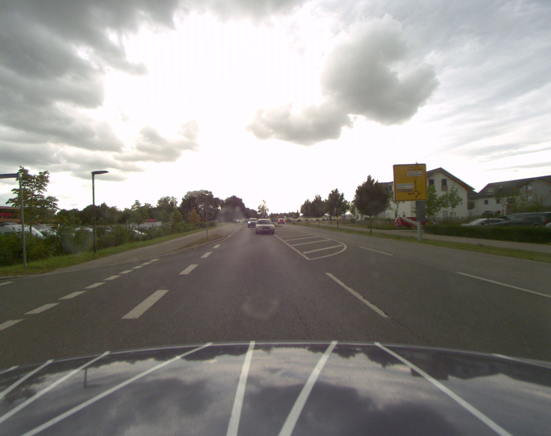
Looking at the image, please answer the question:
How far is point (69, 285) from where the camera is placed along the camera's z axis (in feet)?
20.4

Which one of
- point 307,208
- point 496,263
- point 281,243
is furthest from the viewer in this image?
point 307,208

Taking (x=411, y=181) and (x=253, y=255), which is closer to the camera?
(x=253, y=255)

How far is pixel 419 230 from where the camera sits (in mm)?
34108

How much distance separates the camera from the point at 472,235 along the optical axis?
23.5 metres

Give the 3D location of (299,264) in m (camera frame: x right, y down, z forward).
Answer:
(0.79, 1.62, 8.52)

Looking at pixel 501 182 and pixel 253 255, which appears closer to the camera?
pixel 253 255

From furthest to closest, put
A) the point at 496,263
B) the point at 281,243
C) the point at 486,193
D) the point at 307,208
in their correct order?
the point at 486,193 > the point at 307,208 > the point at 281,243 > the point at 496,263

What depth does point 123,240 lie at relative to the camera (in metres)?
18.5

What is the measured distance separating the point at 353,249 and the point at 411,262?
3.54 meters

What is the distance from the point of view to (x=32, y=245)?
10986mm

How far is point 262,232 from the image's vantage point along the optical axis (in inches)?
899

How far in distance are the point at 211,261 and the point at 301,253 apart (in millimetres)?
4062

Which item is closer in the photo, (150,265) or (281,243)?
(150,265)

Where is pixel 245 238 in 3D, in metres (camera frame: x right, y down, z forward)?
(-2.39, 1.62, 18.55)

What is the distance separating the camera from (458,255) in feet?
35.9

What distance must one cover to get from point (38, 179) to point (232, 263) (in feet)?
42.2

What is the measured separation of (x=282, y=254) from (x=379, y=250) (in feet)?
16.2

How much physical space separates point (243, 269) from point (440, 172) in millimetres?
50360

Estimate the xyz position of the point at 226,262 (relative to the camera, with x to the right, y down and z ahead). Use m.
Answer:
(-1.91, 1.68, 8.97)

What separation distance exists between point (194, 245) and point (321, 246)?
7849 mm

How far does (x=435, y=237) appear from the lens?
24862mm

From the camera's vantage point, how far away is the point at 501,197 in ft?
217
